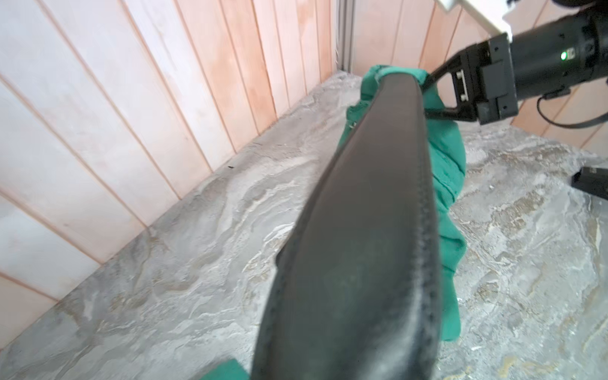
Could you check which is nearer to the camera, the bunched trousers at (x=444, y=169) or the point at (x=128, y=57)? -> Comparing how far the bunched trousers at (x=444, y=169) and the point at (x=128, y=57) are from the camera, the nearer is the bunched trousers at (x=444, y=169).
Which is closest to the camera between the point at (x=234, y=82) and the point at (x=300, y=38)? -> For the point at (x=234, y=82) versus the point at (x=300, y=38), closer to the camera is the point at (x=234, y=82).
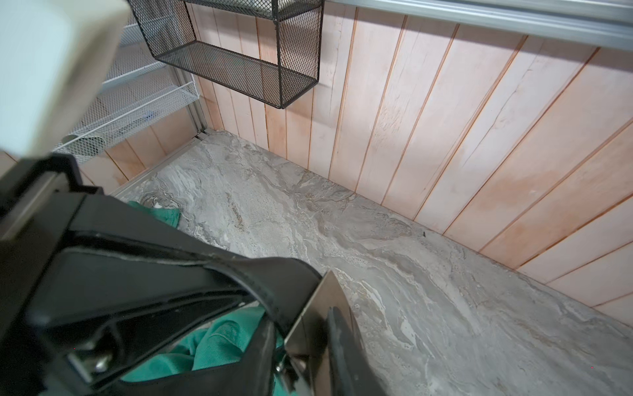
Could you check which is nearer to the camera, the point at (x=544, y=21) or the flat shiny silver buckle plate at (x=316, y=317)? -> Comparing how far the point at (x=544, y=21) and the flat shiny silver buckle plate at (x=316, y=317) are from the camera, the nearer is the flat shiny silver buckle plate at (x=316, y=317).
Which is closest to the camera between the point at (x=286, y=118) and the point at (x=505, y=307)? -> For the point at (x=286, y=118) versus the point at (x=505, y=307), closer to the camera is the point at (x=505, y=307).
